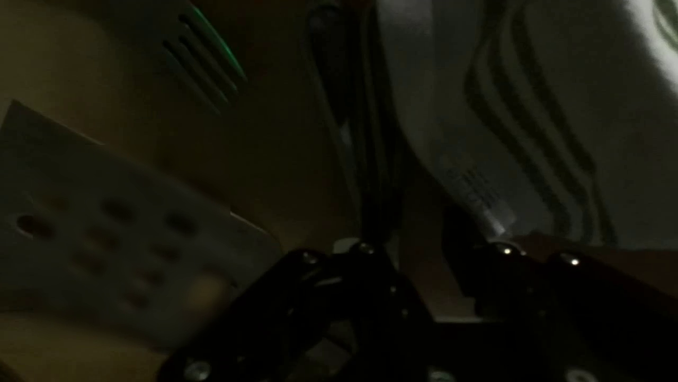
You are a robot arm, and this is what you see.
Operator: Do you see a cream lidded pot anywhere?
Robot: No
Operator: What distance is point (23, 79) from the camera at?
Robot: 16.4 cm
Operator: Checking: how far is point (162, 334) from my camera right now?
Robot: 21.1 cm
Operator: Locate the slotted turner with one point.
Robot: (132, 280)
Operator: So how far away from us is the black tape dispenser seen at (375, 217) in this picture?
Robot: Can't see any black tape dispenser
